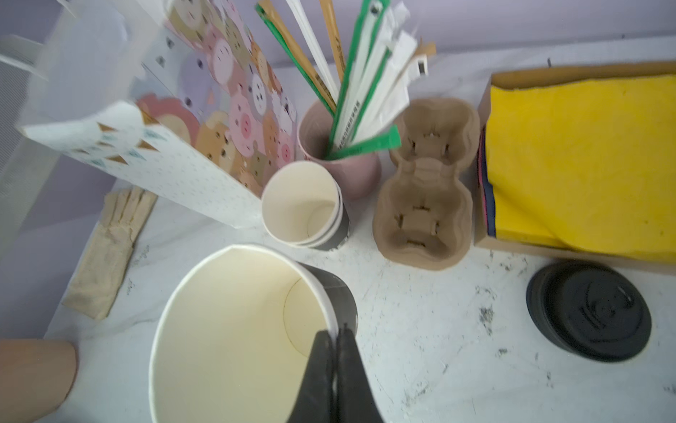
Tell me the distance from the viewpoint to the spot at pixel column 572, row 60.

13.9 inches.

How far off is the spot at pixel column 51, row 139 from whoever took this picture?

7.0 inches.

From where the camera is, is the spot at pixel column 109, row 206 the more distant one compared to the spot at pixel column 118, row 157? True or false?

True.

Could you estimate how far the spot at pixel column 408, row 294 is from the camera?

12.6 inches.

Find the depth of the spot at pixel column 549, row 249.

10.1 inches.

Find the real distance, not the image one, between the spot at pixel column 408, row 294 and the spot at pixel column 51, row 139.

14.7 inches.

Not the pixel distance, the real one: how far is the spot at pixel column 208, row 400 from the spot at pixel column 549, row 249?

12.5 inches.

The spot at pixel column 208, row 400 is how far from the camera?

4.7 inches.

